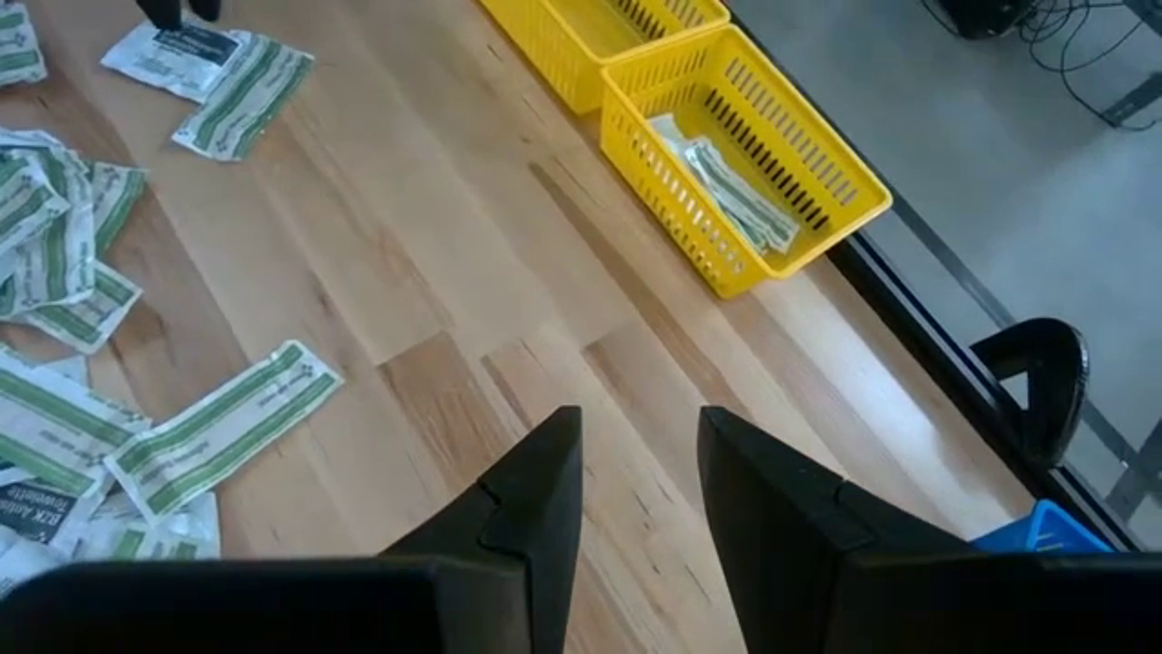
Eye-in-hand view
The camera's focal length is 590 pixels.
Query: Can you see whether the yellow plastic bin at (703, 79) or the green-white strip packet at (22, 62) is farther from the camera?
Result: the yellow plastic bin
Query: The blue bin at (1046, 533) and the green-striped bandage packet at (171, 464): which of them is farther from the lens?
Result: the blue bin
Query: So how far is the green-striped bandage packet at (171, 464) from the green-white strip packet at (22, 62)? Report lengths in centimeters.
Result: roughly 21.7 cm
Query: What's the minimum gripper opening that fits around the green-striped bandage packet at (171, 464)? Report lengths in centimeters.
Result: roughly 3.2 cm
